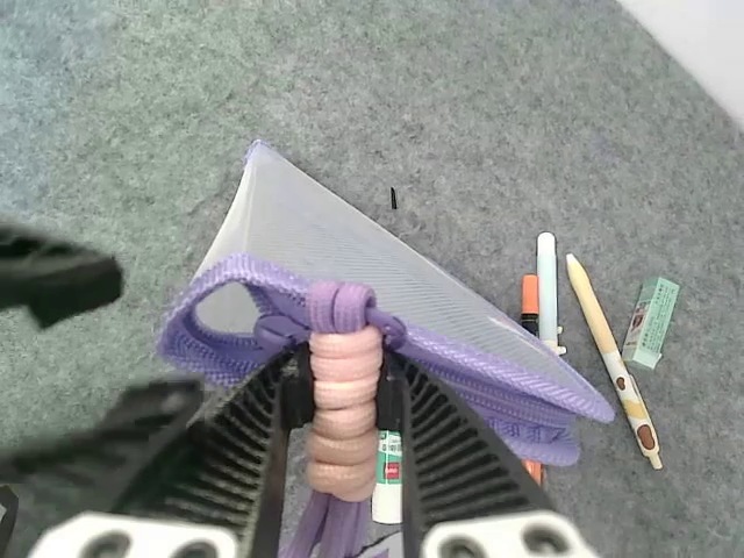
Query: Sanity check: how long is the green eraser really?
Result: ~6.0 cm
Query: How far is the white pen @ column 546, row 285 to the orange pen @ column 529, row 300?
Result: ~1.6 cm
